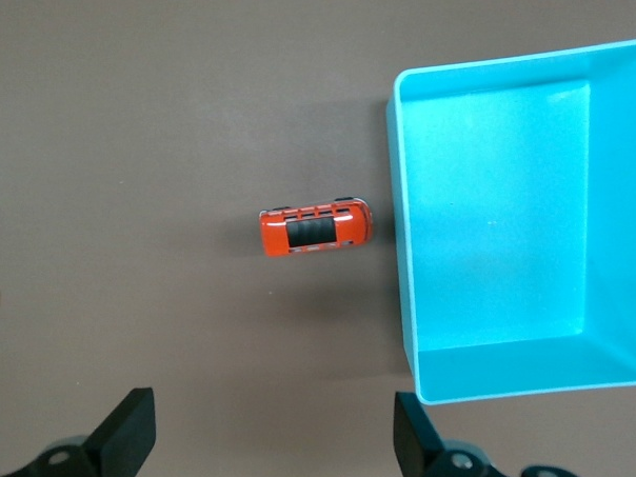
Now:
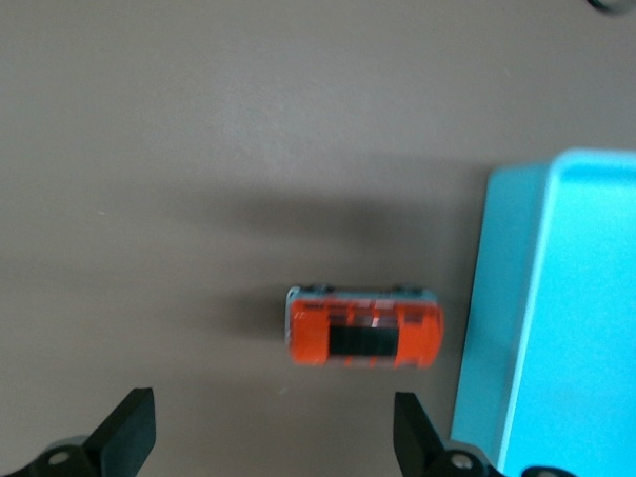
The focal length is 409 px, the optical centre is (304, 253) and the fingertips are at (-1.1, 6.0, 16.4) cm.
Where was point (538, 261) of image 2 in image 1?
[401, 158]
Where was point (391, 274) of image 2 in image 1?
[330, 191]
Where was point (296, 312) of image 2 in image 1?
[263, 221]
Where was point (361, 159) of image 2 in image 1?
[293, 111]
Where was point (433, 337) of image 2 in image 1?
[360, 223]
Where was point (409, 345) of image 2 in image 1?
[343, 231]
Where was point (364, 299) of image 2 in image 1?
[310, 207]
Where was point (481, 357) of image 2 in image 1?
[400, 238]
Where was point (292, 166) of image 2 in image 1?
[246, 125]
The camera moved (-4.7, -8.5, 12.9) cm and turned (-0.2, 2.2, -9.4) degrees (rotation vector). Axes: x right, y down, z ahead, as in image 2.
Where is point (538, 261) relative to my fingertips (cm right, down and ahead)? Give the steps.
In image 1: (401, 158)
Lens distortion: small
Without the rotation = (401, 158) rotated by (0.2, -2.2, 9.4) degrees = (399, 173)
Parallax in x = 399 - 538 = -139 px
Pixels from centre = 399 - 304 = 95 px
Depth = (focal length × move right - pixels from centre × move ahead) / parallax = (409 × (-4.7) - 95 × 12.9) / (-139) = (-1922.3 - 1225.5) / (-139) = -3147.8 / (-139) = 22.6 cm
Right of the camera = (x - centre x) × depth / focal length = (538 - 304) × 22.6 / 409 = 12.9 cm
Down from the camera = (y - centre y) × depth / focal length = (261 - 253) × 22.6 / 409 = 0.4 cm
From the fingertips = (right, down, depth) - fingertips = (12.9, 0.4, 22.6) - (-1.1, 6.0, 16.4) = (14.0, -5.6, 6.2) cm
Between the fingers? no
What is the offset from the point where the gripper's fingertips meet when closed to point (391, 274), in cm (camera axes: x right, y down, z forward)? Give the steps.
In image 1: (330, 191)
Lens distortion: small
Without the rotation = (330, 191) rotated by (0.2, -2.2, 9.4) degrees = (324, 193)
Parallax in y = 193 - 274 = -81 px
Pixels from centre = 193 - 253 = -60 px
Depth = (focal length × move down - pixels from centre × move ahead) / parallax = (409 × (-8.5) - (-60) × 12.9) / (-81) = (-3476.5 - (-774)) / (-81) = -2702.5 / (-81) = 33.4 cm
Right of the camera = (x - centre x) × depth / focal length = (391 - 304) × 33.4 / 409 = 7.1 cm
Down from the camera = (y - centre y) × depth / focal length = (274 - 253) × 33.4 / 409 = 1.7 cm
From the fingertips = (right, down, depth) - fingertips = (7.1, 1.7, 33.4) - (-1.1, 6.0, 16.4) = (8.2, -4.3, 17.0) cm
Between the fingers? no
